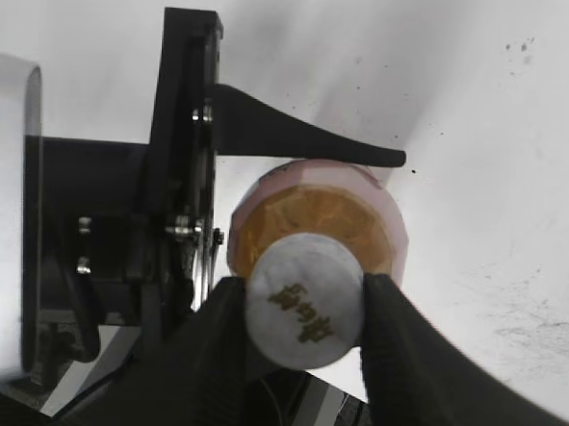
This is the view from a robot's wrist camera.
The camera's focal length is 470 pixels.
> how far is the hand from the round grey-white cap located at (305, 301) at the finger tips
1.6 cm
